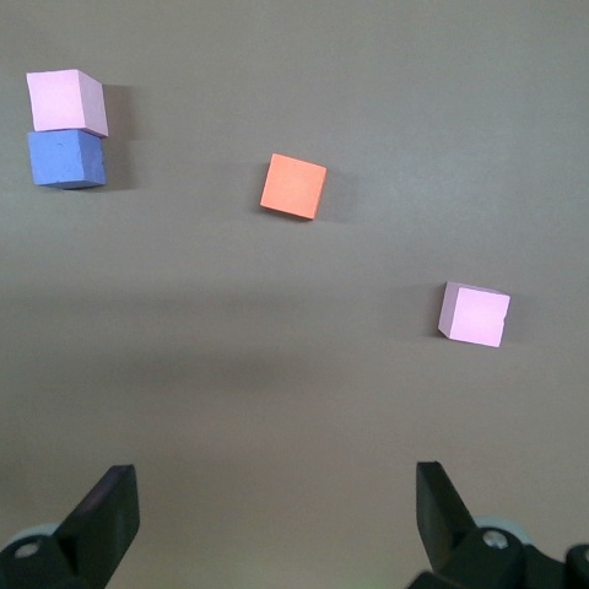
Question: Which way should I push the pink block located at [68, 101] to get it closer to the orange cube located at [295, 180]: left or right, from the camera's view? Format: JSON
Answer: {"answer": "right"}

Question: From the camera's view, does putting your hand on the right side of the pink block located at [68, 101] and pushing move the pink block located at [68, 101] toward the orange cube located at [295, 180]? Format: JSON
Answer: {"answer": "no"}

